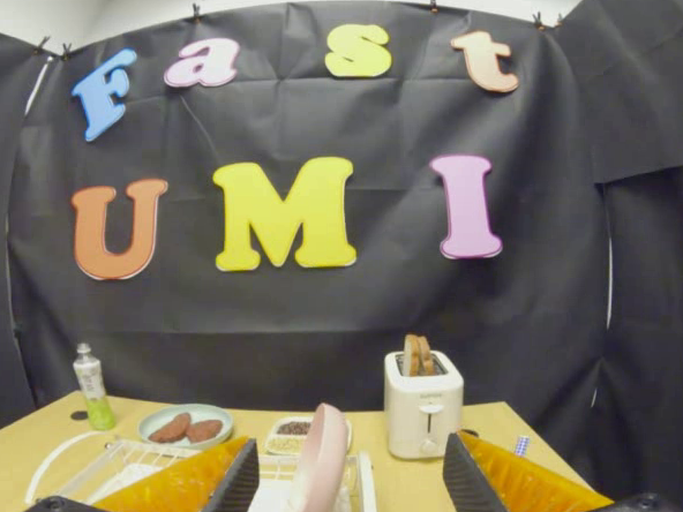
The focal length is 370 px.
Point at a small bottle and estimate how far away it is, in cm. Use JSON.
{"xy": [85, 366], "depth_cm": 59.0}
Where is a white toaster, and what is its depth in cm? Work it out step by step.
Pixel: (423, 398)
Edge pixels: (384, 404), (462, 404)
Apparent size = 462 - 384 = 78 px
Physical size ≈ 12.4 cm
Distance from the camera = focal length · physical size / apparent size = 370 · 12.4 / 78 = 58.8 cm
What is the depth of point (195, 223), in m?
0.846
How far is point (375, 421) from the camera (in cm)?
73.9
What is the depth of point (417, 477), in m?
0.514
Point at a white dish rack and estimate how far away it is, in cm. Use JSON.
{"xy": [132, 458], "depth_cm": 49.5}
